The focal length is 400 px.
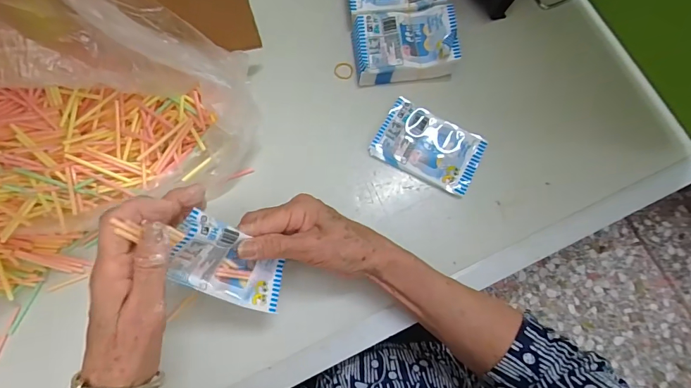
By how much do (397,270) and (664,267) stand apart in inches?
44.22

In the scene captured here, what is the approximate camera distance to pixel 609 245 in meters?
1.087

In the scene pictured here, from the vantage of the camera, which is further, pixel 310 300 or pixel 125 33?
pixel 310 300

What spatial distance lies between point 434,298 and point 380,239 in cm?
6.9

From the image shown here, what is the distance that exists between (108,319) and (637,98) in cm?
51.9

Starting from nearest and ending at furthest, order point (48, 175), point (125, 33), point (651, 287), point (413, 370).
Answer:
point (125, 33)
point (48, 175)
point (413, 370)
point (651, 287)

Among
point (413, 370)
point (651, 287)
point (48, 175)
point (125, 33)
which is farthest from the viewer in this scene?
point (651, 287)

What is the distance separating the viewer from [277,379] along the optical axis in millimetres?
363

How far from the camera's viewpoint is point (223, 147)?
0.389 m

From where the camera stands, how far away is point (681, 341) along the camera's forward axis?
1051 millimetres

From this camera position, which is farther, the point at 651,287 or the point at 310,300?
the point at 651,287

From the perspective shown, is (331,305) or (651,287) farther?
(651,287)

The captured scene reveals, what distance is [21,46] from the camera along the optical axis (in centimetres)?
28.3

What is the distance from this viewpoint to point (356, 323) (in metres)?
0.385

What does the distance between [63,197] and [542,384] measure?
1.498 feet

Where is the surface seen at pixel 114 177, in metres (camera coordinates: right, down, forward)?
(-0.227, -0.016, 0.387)

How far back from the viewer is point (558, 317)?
3.328ft

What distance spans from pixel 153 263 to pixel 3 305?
24.2cm

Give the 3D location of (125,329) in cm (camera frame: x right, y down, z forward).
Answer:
(-13.6, 8.4, 24.2)

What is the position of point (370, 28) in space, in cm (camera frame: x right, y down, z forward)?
(2.7, -17.9, 43.3)

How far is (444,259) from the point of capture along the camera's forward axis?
1.321 feet

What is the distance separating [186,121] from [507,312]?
35.3 cm

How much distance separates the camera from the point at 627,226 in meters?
1.082
